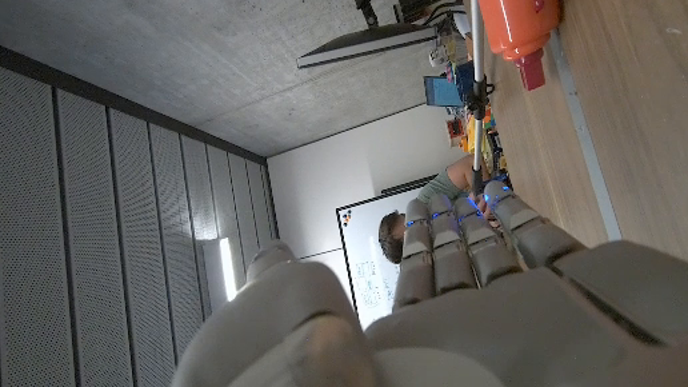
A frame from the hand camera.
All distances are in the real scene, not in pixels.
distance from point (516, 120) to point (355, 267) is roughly 1.92 m
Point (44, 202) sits 1.28 m from the camera.
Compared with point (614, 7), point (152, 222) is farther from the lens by 1.52 m.
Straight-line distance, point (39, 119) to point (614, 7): 1.81 m.
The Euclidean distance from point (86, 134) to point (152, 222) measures 0.46 m.
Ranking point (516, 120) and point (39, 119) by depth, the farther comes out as point (39, 119).
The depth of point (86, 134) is 1.49 m.
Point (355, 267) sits 2.20 m from the camera.
